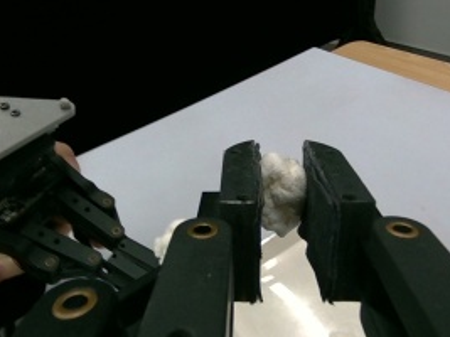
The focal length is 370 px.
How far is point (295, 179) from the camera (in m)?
0.10
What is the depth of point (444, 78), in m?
0.51
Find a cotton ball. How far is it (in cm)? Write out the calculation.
Position in the image: (280, 169)
Edges: (283, 157), (283, 235)
Apparent span = 235 − 157 = 78 px
Real span ≈ 2.0 cm
Depth = focal length × real span ÷ apparent span = 370 × 2.0 ÷ 78 = 9.5 cm
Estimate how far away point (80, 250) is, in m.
0.21
